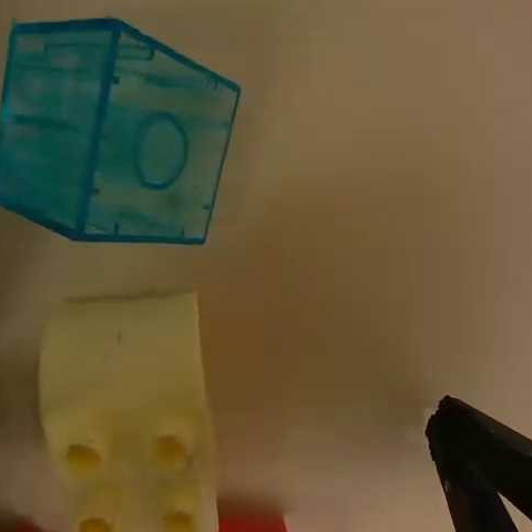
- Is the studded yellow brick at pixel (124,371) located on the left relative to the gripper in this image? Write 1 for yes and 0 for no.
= 1
